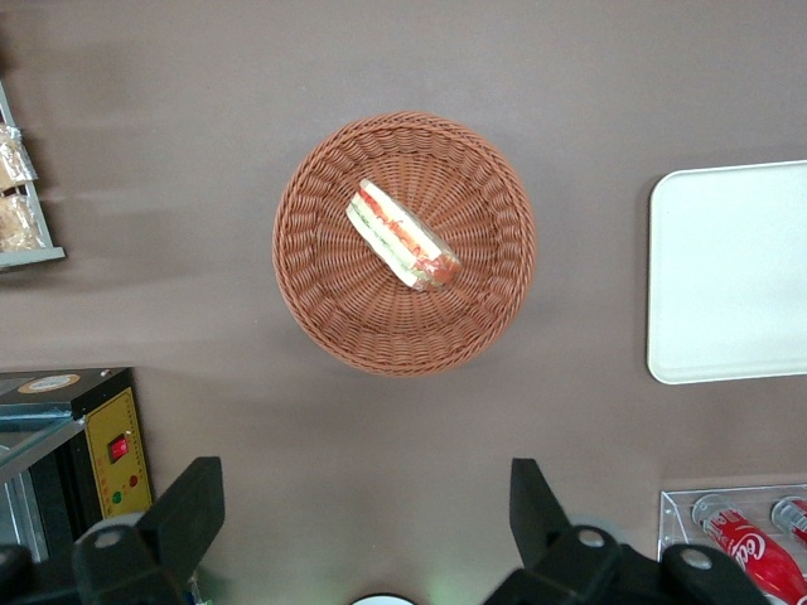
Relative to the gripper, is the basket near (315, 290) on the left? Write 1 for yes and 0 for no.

1

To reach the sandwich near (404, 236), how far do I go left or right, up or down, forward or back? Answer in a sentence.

In gripper coordinates, the offset from the fingertips to the sandwich near (404, 236) is 1.1 cm right, 7.0 cm up and 34.1 cm forward.

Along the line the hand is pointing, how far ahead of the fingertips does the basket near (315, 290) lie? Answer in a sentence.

The gripper's remaining advance to be level with the basket near (315, 290) is 43.0 cm.

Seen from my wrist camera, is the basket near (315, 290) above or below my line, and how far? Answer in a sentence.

To line the gripper up with the basket near (315, 290) in its own frame, it must move 0.4 cm up.

